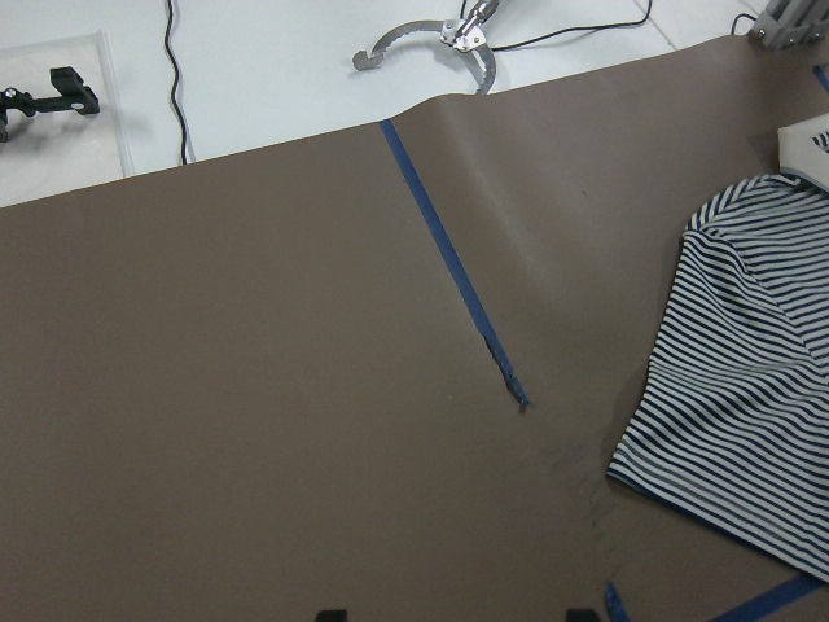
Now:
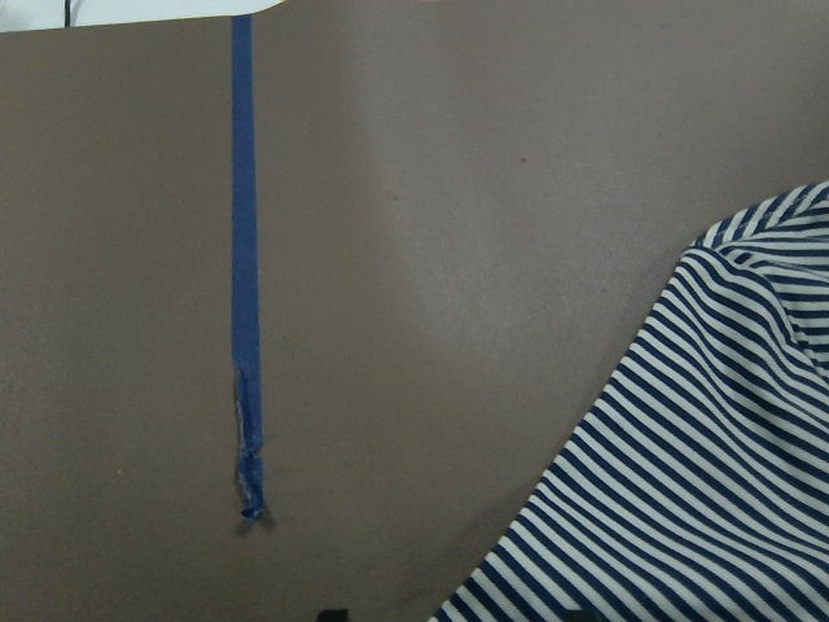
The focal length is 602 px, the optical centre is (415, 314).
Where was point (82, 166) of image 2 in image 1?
[229, 237]
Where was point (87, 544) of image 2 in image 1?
[298, 507]
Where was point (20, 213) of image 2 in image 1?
[191, 275]
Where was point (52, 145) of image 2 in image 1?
[202, 220]
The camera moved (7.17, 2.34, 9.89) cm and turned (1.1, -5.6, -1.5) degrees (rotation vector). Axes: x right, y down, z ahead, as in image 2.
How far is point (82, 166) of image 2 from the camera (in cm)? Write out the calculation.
In image 1: (229, 237)
Lens distortion: small
Without the rotation = (229, 237) rotated by (-1.1, 5.6, 1.5) degrees = (294, 247)
Disparity in x = 294 − 82 = 212 px
Pixels from centre = 294 − 415 = -121 px
Depth = (focal length × move right − pixels from centre × move ahead) ÷ disparity = (602 × 7.17 − (-121) × 9.89) ÷ 212 = (4316.34 − (-1196.69)) ÷ 212 = 5513.03 ÷ 212 = 26.0 cm
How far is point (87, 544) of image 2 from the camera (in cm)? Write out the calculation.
In image 1: (298, 507)
Lens distortion: small
Without the rotation = (298, 507) rotated by (-1.1, 5.6, 1.5) degrees = (352, 515)
Disparity in x = 352 − 87 = 265 px
Pixels from centre = 352 − 415 = -63 px
Depth = (focal length × move right − pixels from centre × move ahead) ÷ disparity = (602 × 7.17 − (-63) × 9.89) ÷ 265 = (4316.34 − (-623.07)) ÷ 265 = 4939.41 ÷ 265 = 18.6 cm
